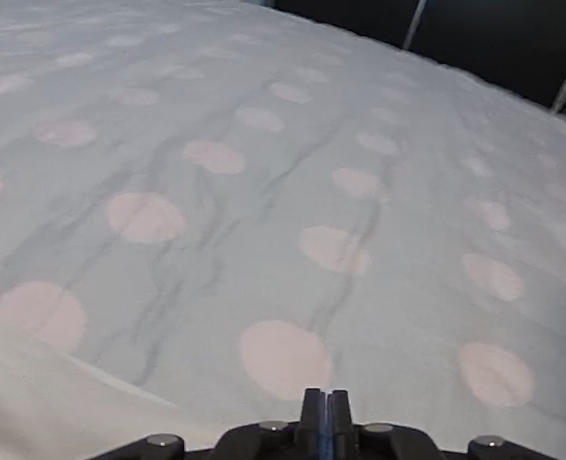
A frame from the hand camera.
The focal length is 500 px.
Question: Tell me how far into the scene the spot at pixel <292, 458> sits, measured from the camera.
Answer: 9.2cm

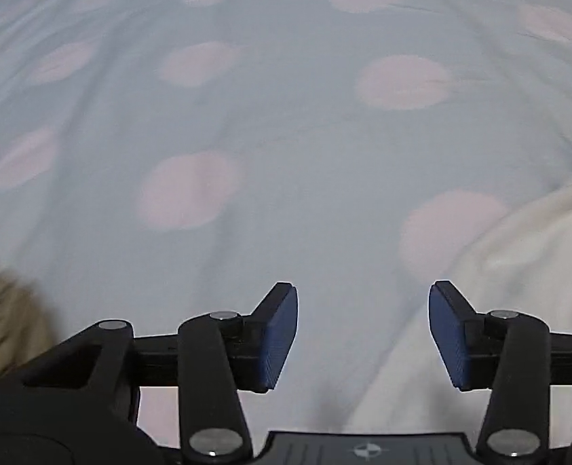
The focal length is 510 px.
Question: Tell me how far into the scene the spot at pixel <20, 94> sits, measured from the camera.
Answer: 47.7cm

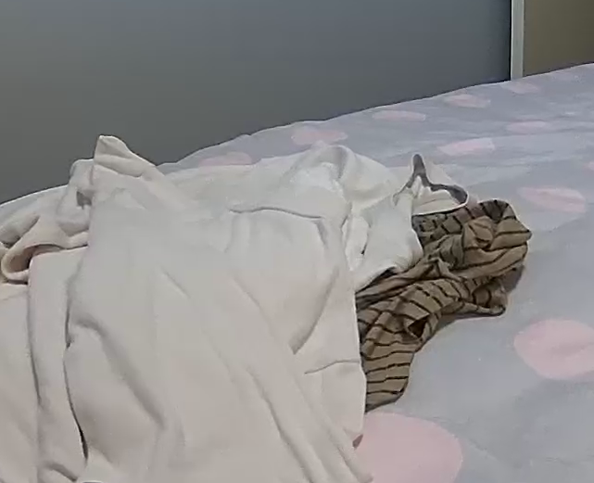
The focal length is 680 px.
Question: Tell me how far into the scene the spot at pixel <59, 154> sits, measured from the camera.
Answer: 161.4cm

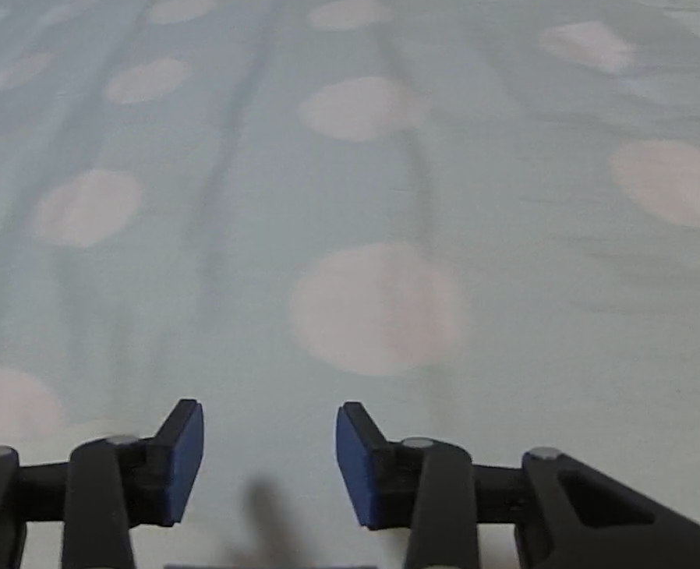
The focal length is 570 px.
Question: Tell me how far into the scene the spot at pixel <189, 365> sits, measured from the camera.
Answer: 22.3cm

